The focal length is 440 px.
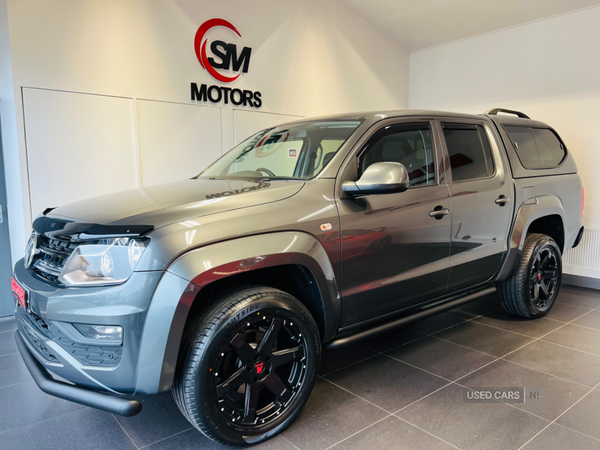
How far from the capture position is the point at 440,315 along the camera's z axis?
3.97 meters

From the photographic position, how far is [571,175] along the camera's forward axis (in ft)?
12.8

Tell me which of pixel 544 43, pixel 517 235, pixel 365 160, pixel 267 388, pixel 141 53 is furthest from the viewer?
pixel 544 43

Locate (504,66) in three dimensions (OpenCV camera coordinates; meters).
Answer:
(2.66, -2.06, 5.69)

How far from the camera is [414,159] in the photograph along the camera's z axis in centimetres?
276

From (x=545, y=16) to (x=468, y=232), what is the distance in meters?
3.87

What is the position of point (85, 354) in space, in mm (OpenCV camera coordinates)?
(-860, 519, 1751)

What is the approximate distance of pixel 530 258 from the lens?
3.49 m

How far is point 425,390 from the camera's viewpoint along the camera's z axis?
259 centimetres

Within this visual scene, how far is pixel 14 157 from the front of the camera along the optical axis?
3.90 metres

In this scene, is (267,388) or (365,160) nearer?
(267,388)

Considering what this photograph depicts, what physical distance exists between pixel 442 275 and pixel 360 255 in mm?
797

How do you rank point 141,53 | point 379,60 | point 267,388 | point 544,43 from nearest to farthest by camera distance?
point 267,388 < point 141,53 < point 544,43 < point 379,60

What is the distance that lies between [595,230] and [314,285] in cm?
434

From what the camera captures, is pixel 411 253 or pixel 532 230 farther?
pixel 532 230

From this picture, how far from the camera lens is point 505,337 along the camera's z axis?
3398mm

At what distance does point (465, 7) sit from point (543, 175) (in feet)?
9.52

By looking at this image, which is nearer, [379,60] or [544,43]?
[544,43]

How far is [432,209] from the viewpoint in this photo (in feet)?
8.71

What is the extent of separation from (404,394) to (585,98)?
4.33m

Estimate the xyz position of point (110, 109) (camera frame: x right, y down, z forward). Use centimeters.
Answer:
(-187, -114, 430)

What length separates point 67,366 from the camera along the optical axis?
1.79m

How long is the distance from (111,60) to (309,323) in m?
3.54
